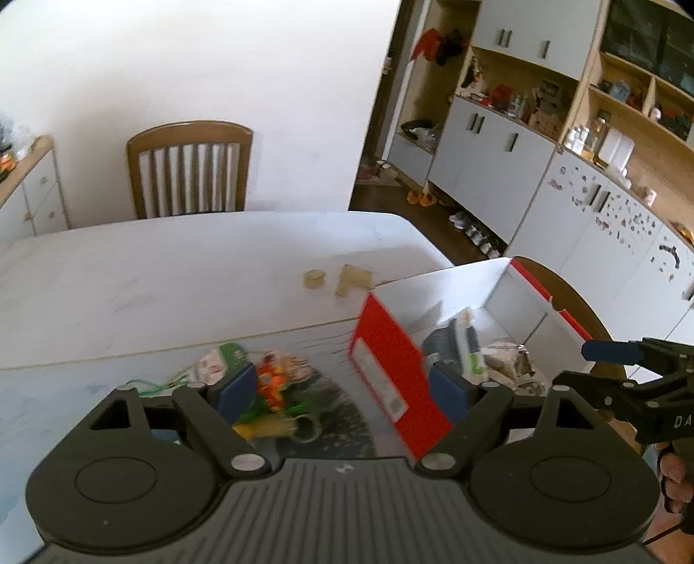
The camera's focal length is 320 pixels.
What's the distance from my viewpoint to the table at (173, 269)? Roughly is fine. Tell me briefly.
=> It's roughly 45 cm from the lens.
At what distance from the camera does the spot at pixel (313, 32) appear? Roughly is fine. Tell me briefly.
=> About 90 cm.
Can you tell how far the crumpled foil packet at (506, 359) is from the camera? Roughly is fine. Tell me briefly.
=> It's about 39 cm away.
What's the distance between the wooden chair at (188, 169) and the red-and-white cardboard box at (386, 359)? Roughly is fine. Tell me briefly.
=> Around 109 cm.
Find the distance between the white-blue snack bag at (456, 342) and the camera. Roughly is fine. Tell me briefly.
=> 37 cm, roughly.
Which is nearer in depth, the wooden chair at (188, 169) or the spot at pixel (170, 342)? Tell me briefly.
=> That's the spot at pixel (170, 342).
